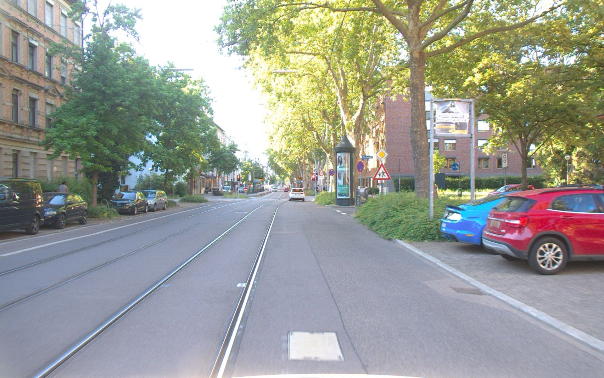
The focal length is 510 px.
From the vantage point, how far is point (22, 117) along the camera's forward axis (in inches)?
1226

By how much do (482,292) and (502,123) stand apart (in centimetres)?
2591

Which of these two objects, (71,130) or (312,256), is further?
(71,130)

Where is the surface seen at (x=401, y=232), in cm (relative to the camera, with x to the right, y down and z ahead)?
(286, 135, 1539)

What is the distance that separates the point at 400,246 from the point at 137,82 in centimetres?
1811

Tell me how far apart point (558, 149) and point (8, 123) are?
4528cm

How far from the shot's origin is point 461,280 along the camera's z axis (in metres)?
9.27

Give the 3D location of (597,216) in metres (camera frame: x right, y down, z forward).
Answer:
(5.34, 0.54, 9.33)

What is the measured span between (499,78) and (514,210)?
22.3 m

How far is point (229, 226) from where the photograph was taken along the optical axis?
65.0 ft

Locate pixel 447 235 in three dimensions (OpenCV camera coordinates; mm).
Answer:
(3478, 1159, 12589)

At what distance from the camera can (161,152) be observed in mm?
41504

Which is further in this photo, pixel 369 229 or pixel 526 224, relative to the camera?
pixel 369 229

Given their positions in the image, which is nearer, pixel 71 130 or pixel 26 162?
pixel 71 130

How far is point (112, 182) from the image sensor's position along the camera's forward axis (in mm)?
46070

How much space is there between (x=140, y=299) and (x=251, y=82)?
1565 inches

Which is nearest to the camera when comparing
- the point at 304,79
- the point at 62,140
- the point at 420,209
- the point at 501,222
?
the point at 501,222

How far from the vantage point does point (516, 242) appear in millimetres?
9407

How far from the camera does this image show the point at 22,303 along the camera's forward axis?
6707 millimetres

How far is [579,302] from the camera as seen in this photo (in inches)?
283

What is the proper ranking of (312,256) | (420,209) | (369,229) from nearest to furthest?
(312,256), (420,209), (369,229)

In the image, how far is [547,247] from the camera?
9408 millimetres

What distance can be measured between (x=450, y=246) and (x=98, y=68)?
22249mm
